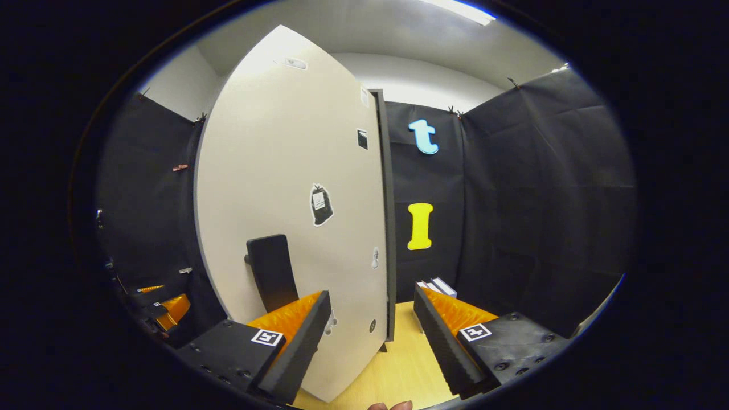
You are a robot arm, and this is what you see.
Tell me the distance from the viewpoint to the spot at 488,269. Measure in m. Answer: About 0.869m.
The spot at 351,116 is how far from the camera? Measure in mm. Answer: It's 297mm away.
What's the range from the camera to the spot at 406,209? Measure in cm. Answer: 105.7cm from the camera.
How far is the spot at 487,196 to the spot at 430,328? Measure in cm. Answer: It comes to 111.3cm.
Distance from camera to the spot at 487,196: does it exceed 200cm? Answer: no
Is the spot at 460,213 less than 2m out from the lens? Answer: yes
